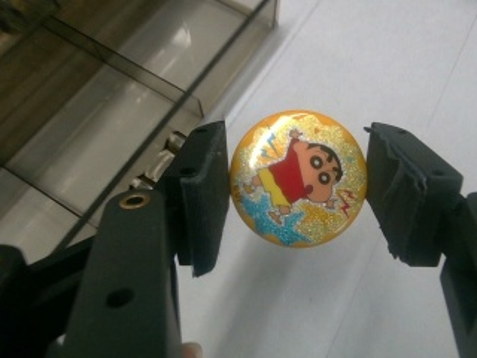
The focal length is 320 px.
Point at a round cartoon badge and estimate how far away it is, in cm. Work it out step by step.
Pixel: (298, 176)
Endpoints: (230, 179), (365, 179)
Size in pixels = 365 - 230 = 135 px
Actual size ≈ 4.4 cm
Depth = focal length * actual size / size in pixels = 320 * 4.4 / 135 = 10.4 cm
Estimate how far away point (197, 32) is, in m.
0.188
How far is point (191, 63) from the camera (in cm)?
18.0
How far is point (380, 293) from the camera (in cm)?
14.1
